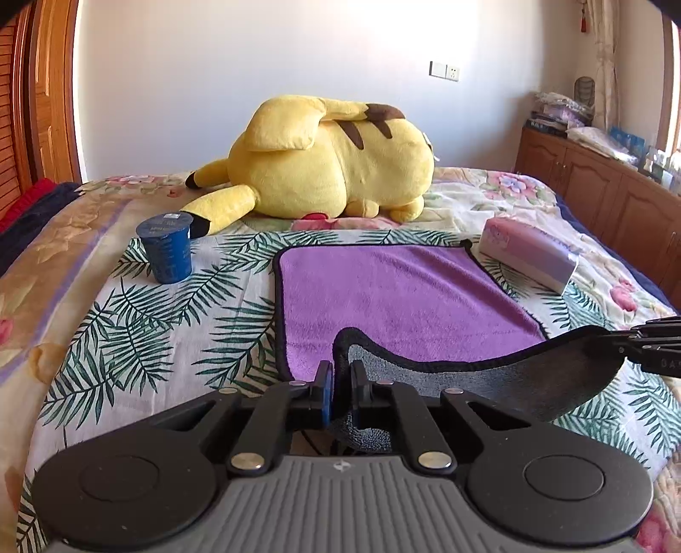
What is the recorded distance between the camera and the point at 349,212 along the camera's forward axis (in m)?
0.571

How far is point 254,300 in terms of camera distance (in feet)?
1.057

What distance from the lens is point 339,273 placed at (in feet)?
1.212

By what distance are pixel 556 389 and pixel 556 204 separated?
2.941 ft

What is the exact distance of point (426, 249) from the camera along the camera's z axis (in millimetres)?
428

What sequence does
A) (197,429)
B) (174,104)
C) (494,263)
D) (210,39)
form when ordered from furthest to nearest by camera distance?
1. (174,104)
2. (210,39)
3. (494,263)
4. (197,429)

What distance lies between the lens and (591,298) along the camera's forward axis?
1.404 feet

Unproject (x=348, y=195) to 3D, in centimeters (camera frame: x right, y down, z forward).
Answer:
(0.9, -17.8, 55.2)

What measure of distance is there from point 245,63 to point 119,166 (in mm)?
849

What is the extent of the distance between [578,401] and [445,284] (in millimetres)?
211

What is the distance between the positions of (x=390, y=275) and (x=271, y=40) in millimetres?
1409

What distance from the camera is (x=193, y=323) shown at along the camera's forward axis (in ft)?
0.926

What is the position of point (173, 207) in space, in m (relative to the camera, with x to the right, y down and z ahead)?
(-0.342, -0.174, 0.552)

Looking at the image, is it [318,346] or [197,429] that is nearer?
[197,429]

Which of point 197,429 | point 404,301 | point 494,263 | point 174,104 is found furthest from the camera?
point 174,104

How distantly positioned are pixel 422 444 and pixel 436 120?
1.752 metres

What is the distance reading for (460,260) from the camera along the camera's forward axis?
42.7 centimetres

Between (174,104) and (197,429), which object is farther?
(174,104)

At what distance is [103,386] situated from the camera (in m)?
0.205

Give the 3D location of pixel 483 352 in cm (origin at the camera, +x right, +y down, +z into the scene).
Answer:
(13.5, 5.5, 28.0)

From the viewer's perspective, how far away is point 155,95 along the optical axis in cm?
111.1

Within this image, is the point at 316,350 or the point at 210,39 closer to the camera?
the point at 316,350

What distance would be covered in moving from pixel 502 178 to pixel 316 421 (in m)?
1.046
